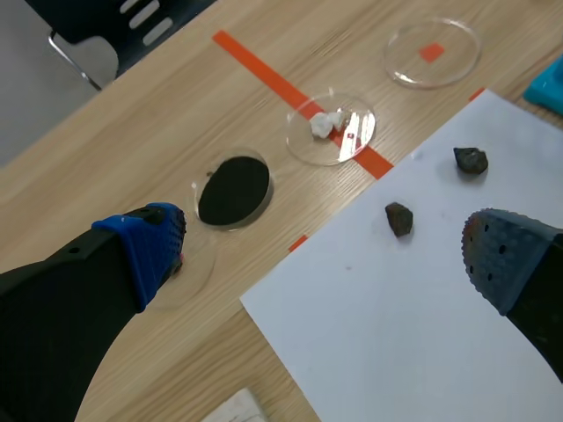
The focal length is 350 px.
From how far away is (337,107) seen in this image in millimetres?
360

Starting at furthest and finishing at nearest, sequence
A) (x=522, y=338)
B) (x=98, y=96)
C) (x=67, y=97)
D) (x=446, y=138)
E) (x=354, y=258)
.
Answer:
(x=67, y=97), (x=98, y=96), (x=446, y=138), (x=354, y=258), (x=522, y=338)

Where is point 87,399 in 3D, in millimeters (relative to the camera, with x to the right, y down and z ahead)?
(-175, 162, 304)

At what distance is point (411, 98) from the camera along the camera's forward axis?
339 mm

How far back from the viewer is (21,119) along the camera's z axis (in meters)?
0.866

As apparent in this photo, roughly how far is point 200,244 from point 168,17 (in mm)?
970

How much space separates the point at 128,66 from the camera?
100.0 centimetres

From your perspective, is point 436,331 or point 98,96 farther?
point 98,96

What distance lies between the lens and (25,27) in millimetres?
834

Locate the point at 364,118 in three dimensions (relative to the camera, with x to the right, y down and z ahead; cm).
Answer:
(8.0, -9.9, 34.4)

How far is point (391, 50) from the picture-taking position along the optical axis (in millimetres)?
371

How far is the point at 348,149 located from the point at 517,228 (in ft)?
0.839

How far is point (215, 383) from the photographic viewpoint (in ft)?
0.911

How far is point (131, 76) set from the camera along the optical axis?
0.482 meters

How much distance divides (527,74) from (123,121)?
45.2cm

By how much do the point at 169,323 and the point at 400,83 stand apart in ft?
1.063

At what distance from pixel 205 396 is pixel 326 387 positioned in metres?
0.099

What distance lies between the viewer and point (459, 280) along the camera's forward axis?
0.852 feet

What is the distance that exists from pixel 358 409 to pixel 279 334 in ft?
0.259

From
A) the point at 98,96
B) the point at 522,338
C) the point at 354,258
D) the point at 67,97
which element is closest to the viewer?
the point at 522,338

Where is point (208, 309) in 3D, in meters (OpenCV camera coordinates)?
(-0.067, 0.081, 0.307)

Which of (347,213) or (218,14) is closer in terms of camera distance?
(347,213)
